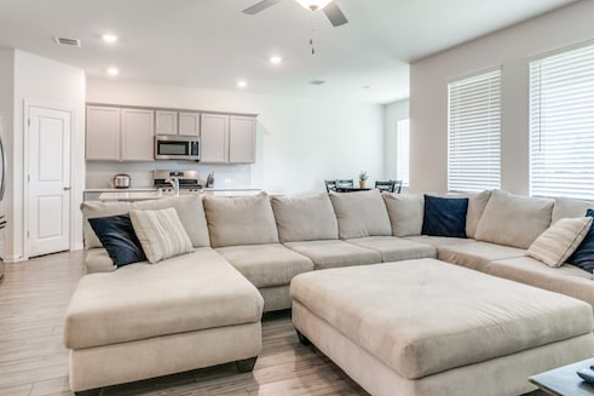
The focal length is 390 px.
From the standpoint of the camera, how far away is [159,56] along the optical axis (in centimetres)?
519

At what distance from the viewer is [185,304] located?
2075mm

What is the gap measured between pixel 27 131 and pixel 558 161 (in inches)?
247

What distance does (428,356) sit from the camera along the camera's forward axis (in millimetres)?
1598

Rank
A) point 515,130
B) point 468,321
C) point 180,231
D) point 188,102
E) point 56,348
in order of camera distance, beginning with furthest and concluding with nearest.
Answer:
point 188,102, point 515,130, point 180,231, point 56,348, point 468,321

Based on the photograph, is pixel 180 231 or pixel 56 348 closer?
pixel 56 348

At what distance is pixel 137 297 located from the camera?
2.08m

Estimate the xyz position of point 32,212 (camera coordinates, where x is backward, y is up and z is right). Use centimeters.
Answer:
(-525, -18, -352)

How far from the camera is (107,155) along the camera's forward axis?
6296mm

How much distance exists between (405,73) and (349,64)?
1024 millimetres

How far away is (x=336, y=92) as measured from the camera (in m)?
7.58

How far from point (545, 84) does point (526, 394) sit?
3092 millimetres

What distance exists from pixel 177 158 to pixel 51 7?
127 inches

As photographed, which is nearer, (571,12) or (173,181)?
(571,12)

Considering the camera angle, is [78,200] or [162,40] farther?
[78,200]

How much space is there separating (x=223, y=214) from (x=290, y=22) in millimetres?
2118

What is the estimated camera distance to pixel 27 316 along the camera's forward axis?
3.21 metres

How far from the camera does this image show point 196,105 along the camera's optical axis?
7180 mm

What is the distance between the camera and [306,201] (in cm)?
401

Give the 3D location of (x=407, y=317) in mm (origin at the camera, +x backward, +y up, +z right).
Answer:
(-1780, -537, 497)

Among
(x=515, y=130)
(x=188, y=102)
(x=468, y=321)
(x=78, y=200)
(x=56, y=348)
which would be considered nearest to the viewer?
(x=468, y=321)

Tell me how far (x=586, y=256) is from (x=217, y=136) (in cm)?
567

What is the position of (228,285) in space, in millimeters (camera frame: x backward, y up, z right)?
(-2286, -499, -398)
